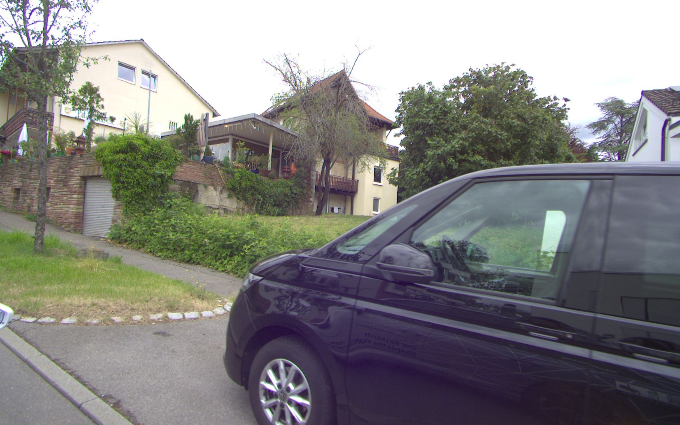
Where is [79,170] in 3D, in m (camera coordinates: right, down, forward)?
(-9.35, -1.76, 12.46)

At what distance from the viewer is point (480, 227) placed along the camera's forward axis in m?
3.22

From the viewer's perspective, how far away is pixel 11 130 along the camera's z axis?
22.0m

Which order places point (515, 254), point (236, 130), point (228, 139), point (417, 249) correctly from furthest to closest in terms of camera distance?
1. point (228, 139)
2. point (236, 130)
3. point (417, 249)
4. point (515, 254)

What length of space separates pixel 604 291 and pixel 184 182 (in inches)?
499

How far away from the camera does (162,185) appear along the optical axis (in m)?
11.3

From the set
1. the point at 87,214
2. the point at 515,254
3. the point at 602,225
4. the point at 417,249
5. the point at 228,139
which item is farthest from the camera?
the point at 228,139

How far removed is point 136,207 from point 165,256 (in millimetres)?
2737

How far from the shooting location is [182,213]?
10.4 m

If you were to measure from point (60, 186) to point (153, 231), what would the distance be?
6.00 m

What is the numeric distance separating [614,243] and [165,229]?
851 centimetres

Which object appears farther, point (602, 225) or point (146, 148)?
point (146, 148)

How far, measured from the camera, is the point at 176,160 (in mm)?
11785

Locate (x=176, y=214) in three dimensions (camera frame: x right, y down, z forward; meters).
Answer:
(-4.68, -0.19, 9.94)

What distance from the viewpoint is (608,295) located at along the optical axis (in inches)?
59.6

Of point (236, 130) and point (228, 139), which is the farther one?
point (228, 139)

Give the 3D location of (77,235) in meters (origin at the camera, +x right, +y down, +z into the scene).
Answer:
(-8.56, 0.42, 11.34)

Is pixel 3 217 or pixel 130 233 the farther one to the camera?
pixel 3 217

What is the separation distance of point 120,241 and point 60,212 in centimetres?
494

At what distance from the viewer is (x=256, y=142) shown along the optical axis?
60.6ft

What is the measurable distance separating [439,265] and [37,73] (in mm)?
7420

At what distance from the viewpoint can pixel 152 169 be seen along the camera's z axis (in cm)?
1076

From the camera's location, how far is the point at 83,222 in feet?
40.8
